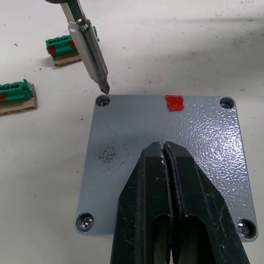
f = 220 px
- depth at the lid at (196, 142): 0.10 m.
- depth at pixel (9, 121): 0.18 m.
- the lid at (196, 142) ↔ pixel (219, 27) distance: 0.18 m.
